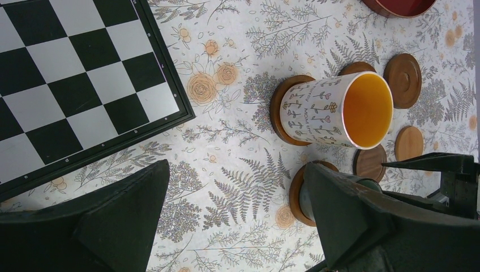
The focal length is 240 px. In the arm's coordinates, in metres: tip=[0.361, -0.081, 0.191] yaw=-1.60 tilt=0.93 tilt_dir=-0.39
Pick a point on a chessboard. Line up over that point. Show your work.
Chessboard: at (92, 92)
Spot straight below the gripper: (179, 149)
Gap right in the picture ≈ -0.093 m
Gap up in the picture ≈ 0.062 m
Picture right, in the arm's axes = (cos(yaw), sin(yaw)) = (cos(-1.60), sin(-1.60)) = (-0.029, -1.000)
Picture up, in the arm's axes = (-sin(yaw), cos(yaw)) = (1.000, -0.029)
Move = gap right × picture right + gap up × picture up = -0.093 × (-0.029, -1.000) + 0.062 × (1.000, -0.029) = (0.065, 0.091) m
Target = tip + move = (0.361, -0.081) + (0.065, 0.091) = (0.426, 0.010) m
Length of the move = √(0.065² + 0.091²) = 0.112 m
Lined up to begin with (within 0.02 m)? 0.112 ≥ 0.02, so no
